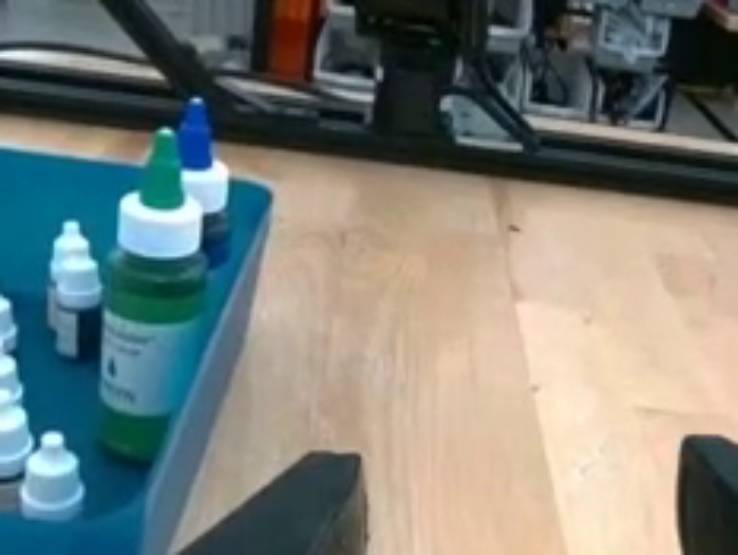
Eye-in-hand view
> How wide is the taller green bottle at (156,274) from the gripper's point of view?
3.3 centimetres
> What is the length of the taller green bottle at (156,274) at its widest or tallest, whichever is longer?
11.6 centimetres
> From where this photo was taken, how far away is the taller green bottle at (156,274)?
34.3 centimetres
